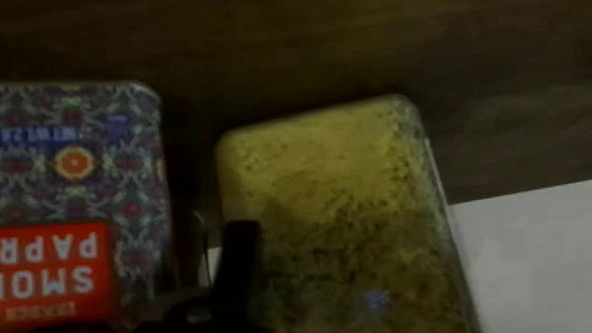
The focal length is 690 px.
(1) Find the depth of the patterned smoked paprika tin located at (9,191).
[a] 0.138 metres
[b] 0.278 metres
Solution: a
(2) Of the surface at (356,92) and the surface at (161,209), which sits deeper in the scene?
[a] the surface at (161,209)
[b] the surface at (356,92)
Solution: b
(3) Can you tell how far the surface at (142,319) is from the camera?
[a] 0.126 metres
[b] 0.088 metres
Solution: a
